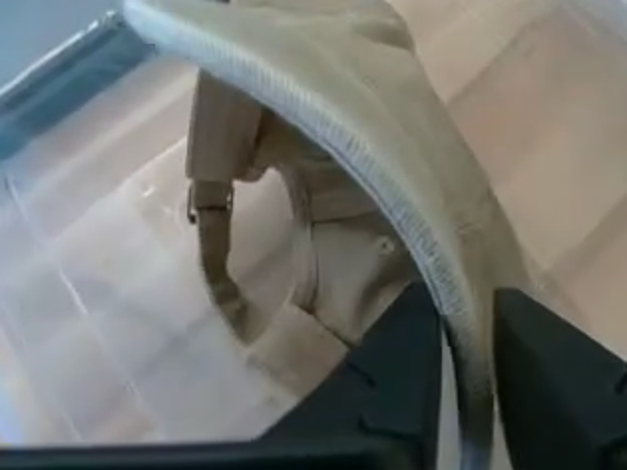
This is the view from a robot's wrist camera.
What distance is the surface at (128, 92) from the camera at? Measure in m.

0.364

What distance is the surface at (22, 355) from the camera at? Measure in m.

0.326

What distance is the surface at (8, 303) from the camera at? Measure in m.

0.335

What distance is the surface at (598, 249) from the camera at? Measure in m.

0.296

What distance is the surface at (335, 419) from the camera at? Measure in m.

0.064

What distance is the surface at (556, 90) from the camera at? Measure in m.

0.327

